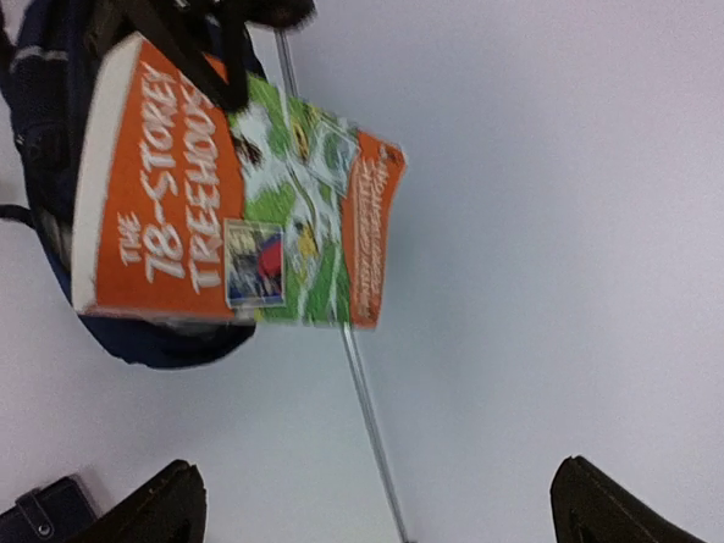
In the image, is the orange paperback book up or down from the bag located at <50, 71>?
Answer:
down
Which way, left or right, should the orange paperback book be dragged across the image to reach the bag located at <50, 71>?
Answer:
left
